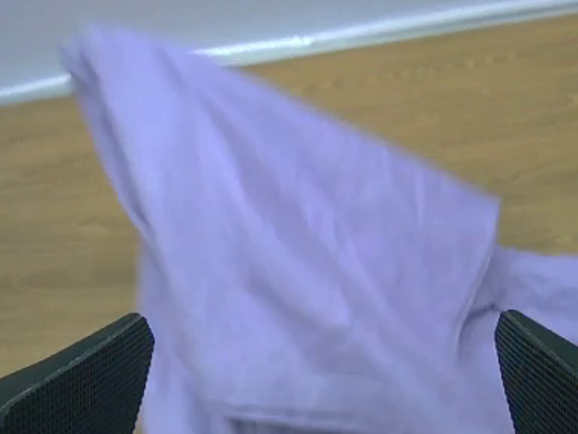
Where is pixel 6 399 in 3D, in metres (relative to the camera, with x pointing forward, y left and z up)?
(0.096, 0.044, -0.028)

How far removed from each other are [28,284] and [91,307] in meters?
0.09

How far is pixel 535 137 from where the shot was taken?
21.78 inches

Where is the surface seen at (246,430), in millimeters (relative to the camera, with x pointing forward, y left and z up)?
(470, 33, -167)

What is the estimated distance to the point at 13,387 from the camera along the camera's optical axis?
0.10 metres

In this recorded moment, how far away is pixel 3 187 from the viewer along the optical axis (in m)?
0.77

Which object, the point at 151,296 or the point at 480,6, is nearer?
the point at 151,296

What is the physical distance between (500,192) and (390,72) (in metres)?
0.21

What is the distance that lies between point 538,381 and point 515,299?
0.37m

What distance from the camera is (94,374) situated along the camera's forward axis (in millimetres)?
121

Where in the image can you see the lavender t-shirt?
(310,338)

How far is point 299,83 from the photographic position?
71.1 cm

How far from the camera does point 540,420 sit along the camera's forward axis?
114 mm

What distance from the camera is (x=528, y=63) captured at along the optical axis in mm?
615

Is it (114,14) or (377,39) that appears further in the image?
(114,14)

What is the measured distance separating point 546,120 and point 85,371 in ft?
1.77

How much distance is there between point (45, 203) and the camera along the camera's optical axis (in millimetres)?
725

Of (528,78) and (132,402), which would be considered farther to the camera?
(528,78)
